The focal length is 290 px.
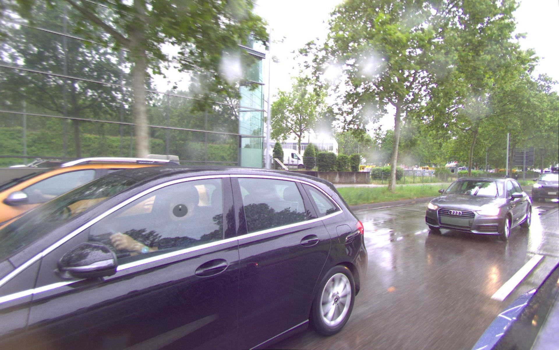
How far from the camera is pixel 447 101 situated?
71.3 ft

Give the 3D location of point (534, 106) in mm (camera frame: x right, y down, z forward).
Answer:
(21498, -5160, 24006)

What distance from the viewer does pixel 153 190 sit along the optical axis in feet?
5.89

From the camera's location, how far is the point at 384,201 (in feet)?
43.5

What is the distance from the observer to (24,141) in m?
13.5

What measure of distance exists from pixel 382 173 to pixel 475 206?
29420 millimetres

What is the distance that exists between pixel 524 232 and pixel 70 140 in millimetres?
18441

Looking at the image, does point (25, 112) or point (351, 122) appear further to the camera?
point (351, 122)

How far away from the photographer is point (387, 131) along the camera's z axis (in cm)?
4738

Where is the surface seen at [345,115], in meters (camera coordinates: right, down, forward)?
(4.59, -3.59, 19.06)

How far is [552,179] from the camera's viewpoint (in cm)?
1567

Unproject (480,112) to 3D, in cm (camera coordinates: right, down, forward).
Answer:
(1759, -486, 2481)

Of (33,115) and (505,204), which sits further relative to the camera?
(33,115)

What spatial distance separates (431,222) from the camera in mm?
7374

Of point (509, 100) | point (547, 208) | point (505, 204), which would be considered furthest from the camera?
point (509, 100)

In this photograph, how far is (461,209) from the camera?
262 inches

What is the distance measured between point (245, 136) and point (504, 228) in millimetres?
18312

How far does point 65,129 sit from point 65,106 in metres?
1.10

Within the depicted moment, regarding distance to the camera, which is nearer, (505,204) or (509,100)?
(505,204)

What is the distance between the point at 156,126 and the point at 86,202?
52.0 ft

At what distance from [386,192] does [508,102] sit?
1841 centimetres

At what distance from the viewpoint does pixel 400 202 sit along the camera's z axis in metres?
14.1

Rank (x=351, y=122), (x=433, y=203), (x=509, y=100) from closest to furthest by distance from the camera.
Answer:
1. (x=433, y=203)
2. (x=351, y=122)
3. (x=509, y=100)
